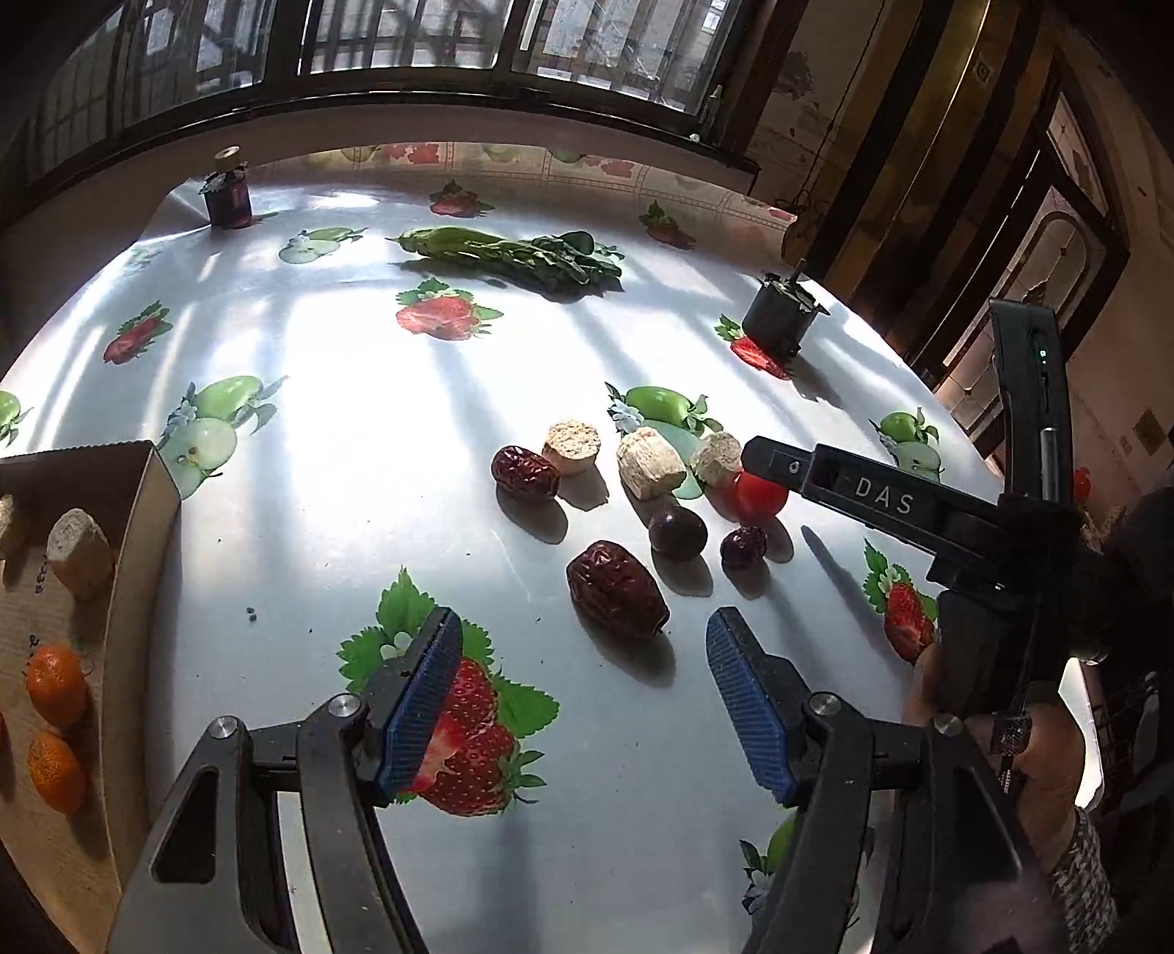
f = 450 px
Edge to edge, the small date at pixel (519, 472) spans 21 mm.
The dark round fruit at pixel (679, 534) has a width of 27 mm.
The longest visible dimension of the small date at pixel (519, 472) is 31 mm.
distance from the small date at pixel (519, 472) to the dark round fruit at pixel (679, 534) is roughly 74 mm
